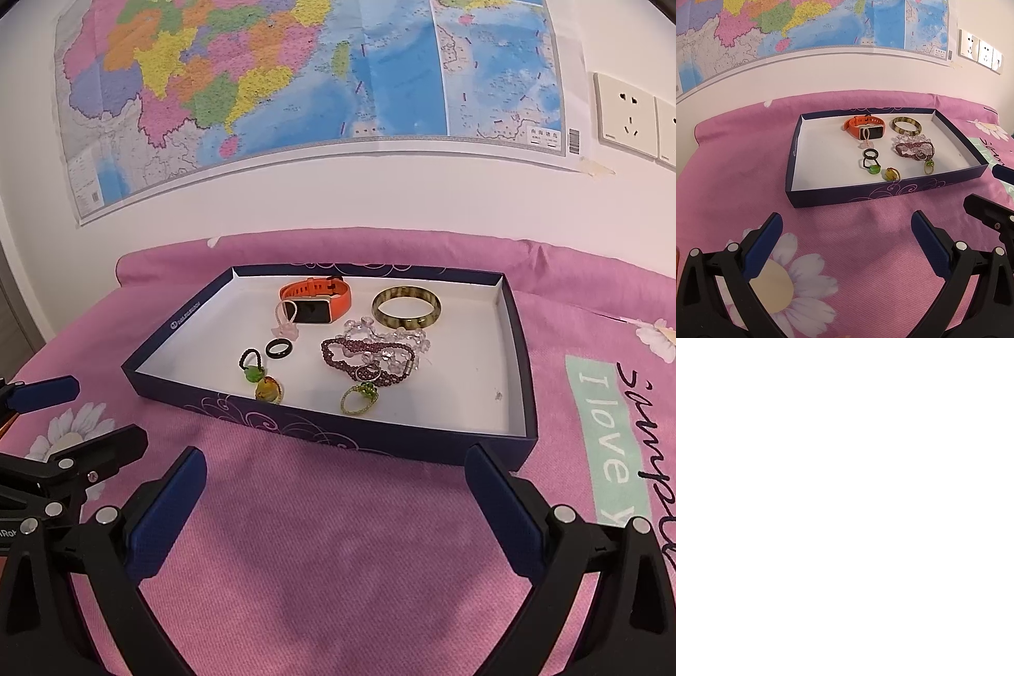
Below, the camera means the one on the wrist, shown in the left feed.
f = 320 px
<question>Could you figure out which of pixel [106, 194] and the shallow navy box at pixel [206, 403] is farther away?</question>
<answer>Pixel [106, 194].</answer>
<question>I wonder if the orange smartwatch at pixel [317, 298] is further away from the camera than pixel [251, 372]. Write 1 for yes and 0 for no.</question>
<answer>1</answer>
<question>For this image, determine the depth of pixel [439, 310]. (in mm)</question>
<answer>265 mm.</answer>
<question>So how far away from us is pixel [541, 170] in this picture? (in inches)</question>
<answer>10.2 in.</answer>
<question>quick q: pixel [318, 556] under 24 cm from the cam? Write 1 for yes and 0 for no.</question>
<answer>1</answer>
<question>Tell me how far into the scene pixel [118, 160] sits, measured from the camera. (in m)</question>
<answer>0.415 m.</answer>
